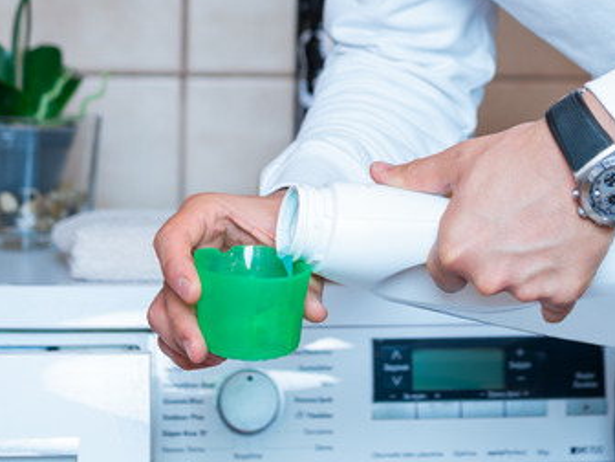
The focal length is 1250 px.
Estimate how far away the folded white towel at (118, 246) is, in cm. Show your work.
Edge pixels: (51, 236), (154, 237)
Physical size: about 7.9 cm
Size in the image = sqrt((154 - 51)^2 + (237 - 236)^2) = 103 px
Distance from the camera = focal length * physical size / size in the image = 1250 * 7.9 / 103 = 95.9 cm
